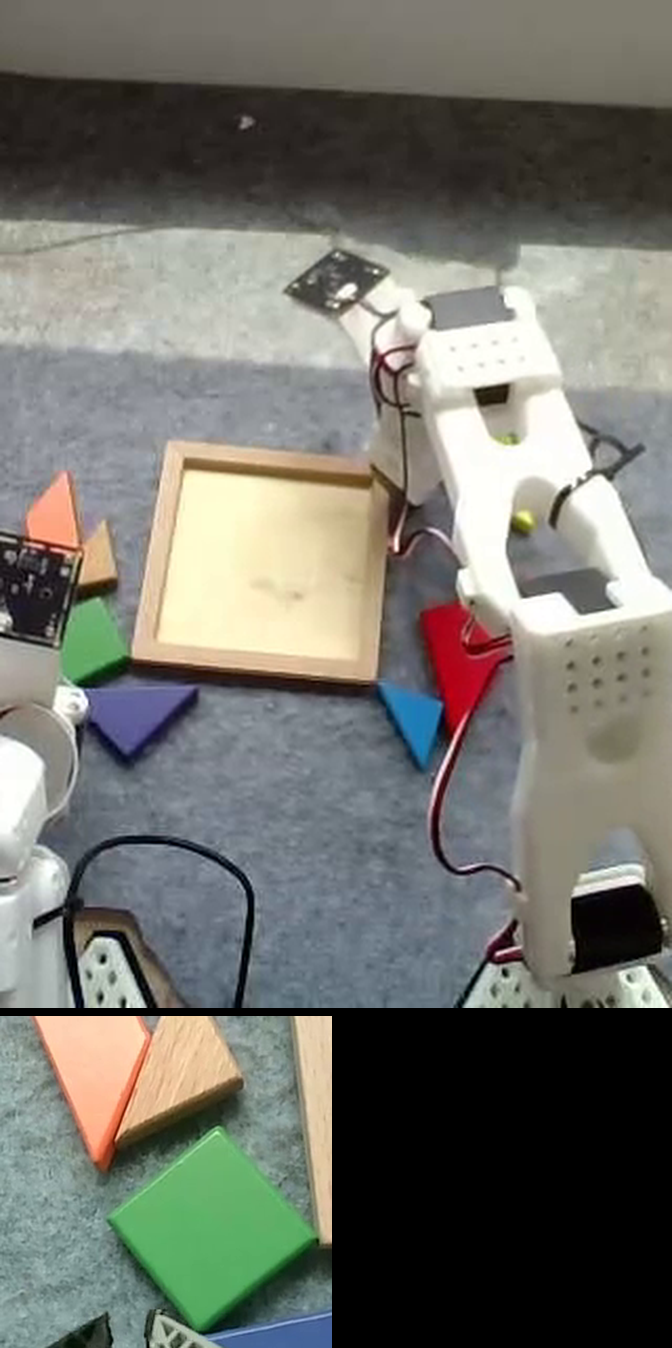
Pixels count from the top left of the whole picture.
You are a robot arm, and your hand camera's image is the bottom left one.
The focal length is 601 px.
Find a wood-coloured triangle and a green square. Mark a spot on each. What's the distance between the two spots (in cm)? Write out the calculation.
Wood-coloured triangle: pixel (180, 1059), depth ≈ 14.6 cm
Green square: pixel (211, 1225), depth ≈ 13.9 cm
Offset in the image plane ≈ 4.1 cm
Depth offset = 14.6 − 13.9 = 0.7 cm
Total distance = √(offset in the image plane² + depth offset²) = √(4.1² + 0.7²) = 4.2 cm
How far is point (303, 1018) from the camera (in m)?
0.145
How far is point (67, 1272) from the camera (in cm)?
15.2
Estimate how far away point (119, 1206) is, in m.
0.143
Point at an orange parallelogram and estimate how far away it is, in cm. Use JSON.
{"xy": [88, 1034], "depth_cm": 15.1}
